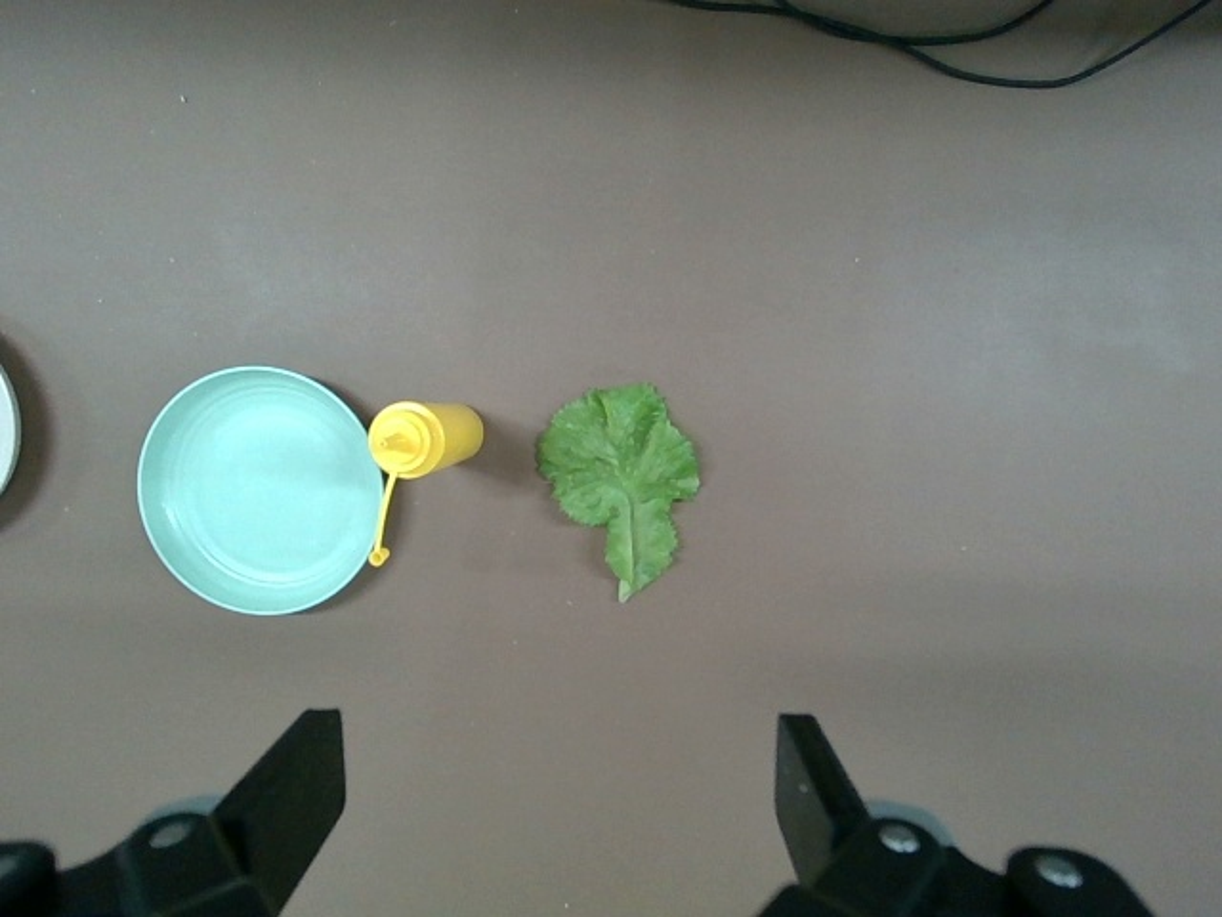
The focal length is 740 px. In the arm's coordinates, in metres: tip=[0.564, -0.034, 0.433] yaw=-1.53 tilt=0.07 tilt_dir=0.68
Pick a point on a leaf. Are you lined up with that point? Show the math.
Leaf: at (617, 463)
Where the gripper would land: (618, 504)
Offset right in the picture ~ -0.001 m
Offset up in the picture ~ 0.032 m
Picture right, in the arm's axes = (cos(yaw), sin(yaw)) = (cos(-1.53), sin(-1.53)) = (0.041, -0.999)
Picture up, in the arm's axes = (-sin(yaw), cos(yaw)) = (0.999, 0.041)
Move = offset right * picture right + offset up * picture up = -0.001 * (0.041, -0.999) + 0.032 * (0.999, 0.041) = (0.032, 0.002) m
New position = tip + move = (0.564, -0.034) + (0.032, 0.002) = (0.596, -0.032) m
Length of the move = sqrt(0.032**2 + 0.002**2) = 0.032 m
Lined up (within 0.02 m)? 0.032 >= 0.02, so no
